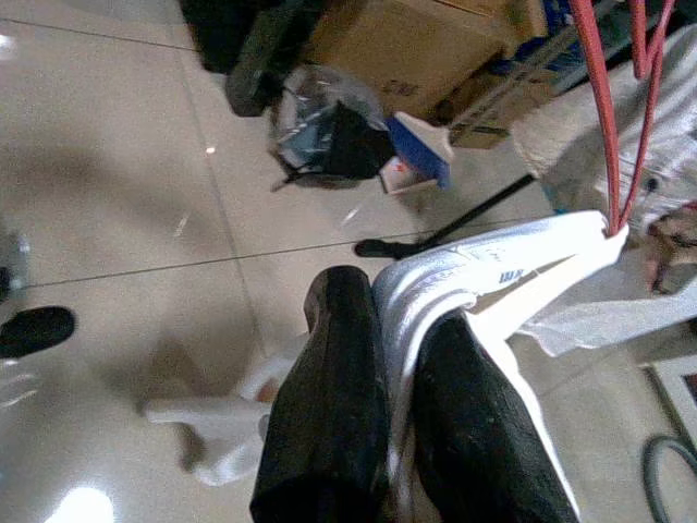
Could you estimate how far the spot at (342, 241) is from the camera? -> Somewhere near 105.6 cm.
If I'm looking through this camera, how far away is the spot at (82, 311)? -> It's about 72.7 cm away.
Determine whether the spot at (27, 366) or the spot at (406, 182) is closer to the camera. -> The spot at (27, 366) is closer to the camera.
Which one is more distant from the lens: the spot at (256, 95) or the spot at (89, 503)? -> The spot at (256, 95) lies farther out.
Compute the norm of the vector from the spot at (27, 366) to the spot at (387, 362). -> About 78.5 cm, straight-line.
From this vantage point, how far off is the spot at (387, 362)? -> That's 7.0 cm.
how far is it the spot at (406, 182) to the spot at (82, 311) -> Around 82.7 cm.
